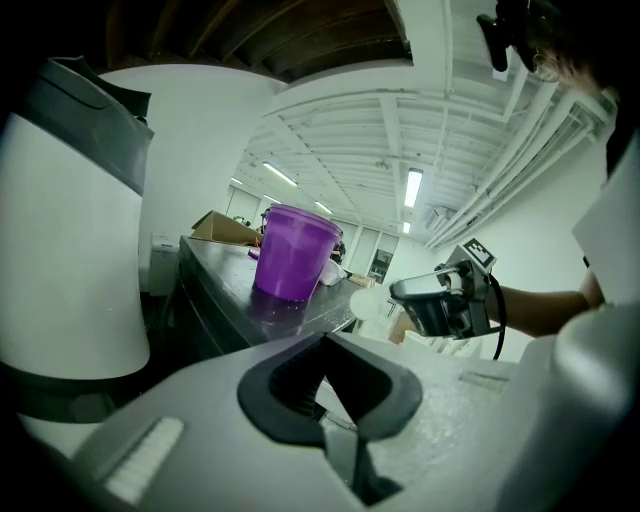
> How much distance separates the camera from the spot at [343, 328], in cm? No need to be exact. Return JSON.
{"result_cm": 25}
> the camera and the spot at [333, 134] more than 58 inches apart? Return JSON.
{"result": true}
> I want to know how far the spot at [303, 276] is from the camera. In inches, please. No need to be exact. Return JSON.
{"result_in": 11}
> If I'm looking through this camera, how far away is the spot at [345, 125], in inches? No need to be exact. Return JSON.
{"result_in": 65}
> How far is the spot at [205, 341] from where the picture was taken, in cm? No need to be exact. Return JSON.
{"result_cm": 24}
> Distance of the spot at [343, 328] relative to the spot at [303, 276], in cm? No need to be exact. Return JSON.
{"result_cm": 12}
